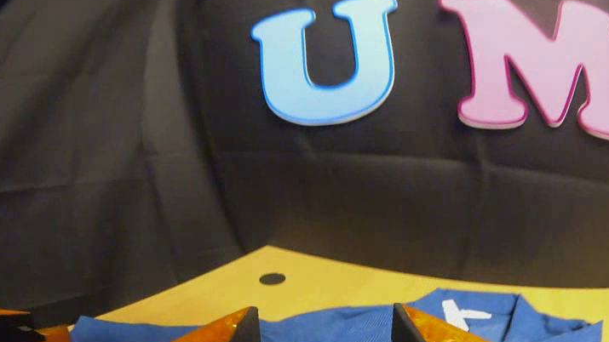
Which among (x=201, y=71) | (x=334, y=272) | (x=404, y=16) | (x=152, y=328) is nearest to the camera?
(x=152, y=328)

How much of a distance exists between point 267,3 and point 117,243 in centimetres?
85.0

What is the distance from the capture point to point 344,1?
464 mm

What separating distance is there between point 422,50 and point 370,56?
0.315 feet

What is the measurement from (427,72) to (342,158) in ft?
0.801

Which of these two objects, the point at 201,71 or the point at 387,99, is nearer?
the point at 387,99

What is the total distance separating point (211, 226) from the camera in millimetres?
753

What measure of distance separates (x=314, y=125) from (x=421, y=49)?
266 millimetres

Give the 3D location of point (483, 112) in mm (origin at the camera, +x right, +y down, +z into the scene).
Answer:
(284, -118, 365)

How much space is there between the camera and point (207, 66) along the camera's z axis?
65.6 cm

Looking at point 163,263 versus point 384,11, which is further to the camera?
point 163,263

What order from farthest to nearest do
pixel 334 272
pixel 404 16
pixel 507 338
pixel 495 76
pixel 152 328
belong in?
pixel 334 272 > pixel 404 16 > pixel 495 76 > pixel 152 328 > pixel 507 338

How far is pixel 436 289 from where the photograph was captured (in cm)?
39.2

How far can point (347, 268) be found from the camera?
0.534 m

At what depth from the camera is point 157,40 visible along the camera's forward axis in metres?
0.660

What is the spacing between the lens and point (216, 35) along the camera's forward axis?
24.40 inches

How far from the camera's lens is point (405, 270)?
0.491m

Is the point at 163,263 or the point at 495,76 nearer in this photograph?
the point at 495,76

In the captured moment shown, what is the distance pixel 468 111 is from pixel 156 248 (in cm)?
86.6

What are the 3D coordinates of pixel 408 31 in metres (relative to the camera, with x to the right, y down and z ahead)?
(0.180, -0.298, 0.412)

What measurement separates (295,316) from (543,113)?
0.540 meters

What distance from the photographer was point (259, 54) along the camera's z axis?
1.875 feet

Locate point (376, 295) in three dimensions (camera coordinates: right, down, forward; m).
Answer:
(0.125, 0.244, 0.416)
